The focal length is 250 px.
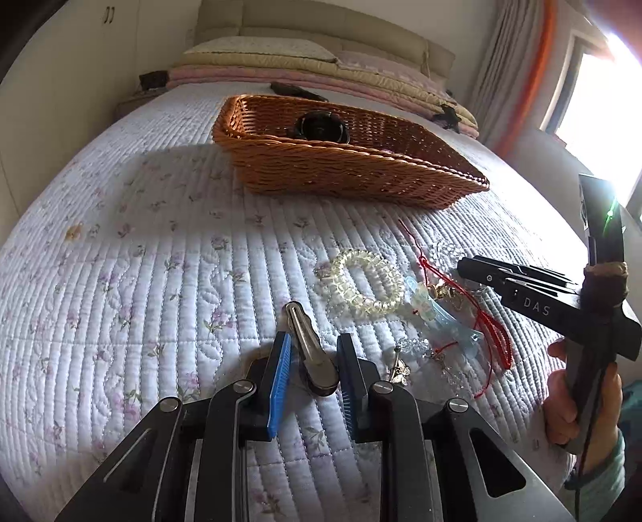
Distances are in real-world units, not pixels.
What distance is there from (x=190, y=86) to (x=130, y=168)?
767 millimetres

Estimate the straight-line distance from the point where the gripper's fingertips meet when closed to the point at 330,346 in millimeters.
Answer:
9

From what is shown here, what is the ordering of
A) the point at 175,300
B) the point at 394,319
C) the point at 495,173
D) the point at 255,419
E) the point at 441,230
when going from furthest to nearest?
the point at 495,173
the point at 441,230
the point at 394,319
the point at 175,300
the point at 255,419

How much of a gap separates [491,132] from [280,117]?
2.181 metres

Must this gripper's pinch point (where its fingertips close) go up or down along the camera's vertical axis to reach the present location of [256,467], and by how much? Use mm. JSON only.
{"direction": "down", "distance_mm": 50}

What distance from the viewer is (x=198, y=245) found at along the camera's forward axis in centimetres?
15.7

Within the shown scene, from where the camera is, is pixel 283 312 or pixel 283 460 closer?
pixel 283 460

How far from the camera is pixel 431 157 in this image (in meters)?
0.295

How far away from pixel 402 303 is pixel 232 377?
0.386ft

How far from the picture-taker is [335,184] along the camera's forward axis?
208mm

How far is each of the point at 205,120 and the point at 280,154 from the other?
30.8 cm

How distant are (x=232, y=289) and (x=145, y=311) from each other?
5.6 cm

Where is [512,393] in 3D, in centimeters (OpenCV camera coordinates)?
(14.7, 8.9, 12.6)

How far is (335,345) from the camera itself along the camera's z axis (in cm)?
13.2

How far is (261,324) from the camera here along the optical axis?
0.131 meters

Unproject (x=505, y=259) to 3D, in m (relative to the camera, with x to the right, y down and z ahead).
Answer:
(0.237, -0.019, 0.243)

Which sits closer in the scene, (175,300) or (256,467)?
(256,467)

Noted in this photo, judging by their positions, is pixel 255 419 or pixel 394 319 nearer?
pixel 255 419

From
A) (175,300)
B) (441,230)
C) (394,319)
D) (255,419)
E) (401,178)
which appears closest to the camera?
(255,419)

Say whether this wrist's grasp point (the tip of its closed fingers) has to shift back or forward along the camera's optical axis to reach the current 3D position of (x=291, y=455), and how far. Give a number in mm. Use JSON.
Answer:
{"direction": "back", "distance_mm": 41}

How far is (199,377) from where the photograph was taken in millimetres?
104

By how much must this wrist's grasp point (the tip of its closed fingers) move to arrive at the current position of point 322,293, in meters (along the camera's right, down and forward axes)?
(0.004, -0.023, 0.022)

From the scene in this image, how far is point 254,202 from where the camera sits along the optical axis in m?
0.200

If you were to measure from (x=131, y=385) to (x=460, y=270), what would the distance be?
0.830ft

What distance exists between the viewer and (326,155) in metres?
0.159

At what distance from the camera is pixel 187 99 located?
46.7 centimetres

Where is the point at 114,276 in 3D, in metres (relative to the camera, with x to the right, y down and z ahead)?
(-0.134, 0.001, 0.125)
